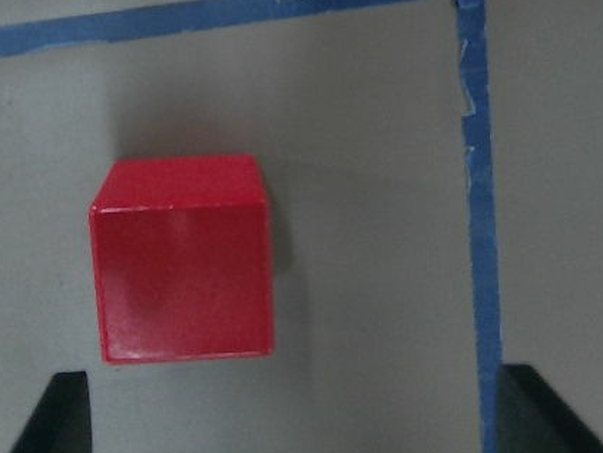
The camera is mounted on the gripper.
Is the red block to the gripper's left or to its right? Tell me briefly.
For the red block, it's left.
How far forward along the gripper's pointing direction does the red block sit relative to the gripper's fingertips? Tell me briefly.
Roughly 0.025 m ahead of the tips.
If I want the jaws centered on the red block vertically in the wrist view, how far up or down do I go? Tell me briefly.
It's 0.033 m up.
